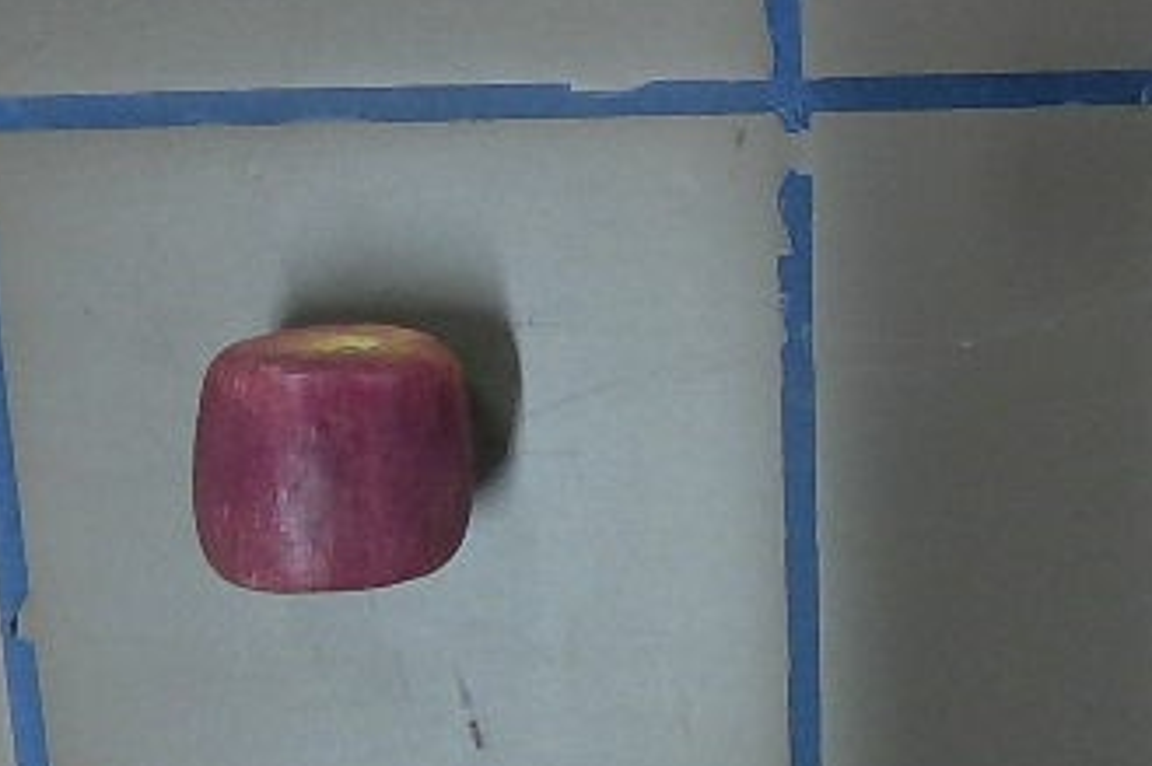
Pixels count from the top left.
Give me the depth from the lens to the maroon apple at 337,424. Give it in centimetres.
~42.4 cm
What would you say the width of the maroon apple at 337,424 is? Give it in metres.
~0.074 m
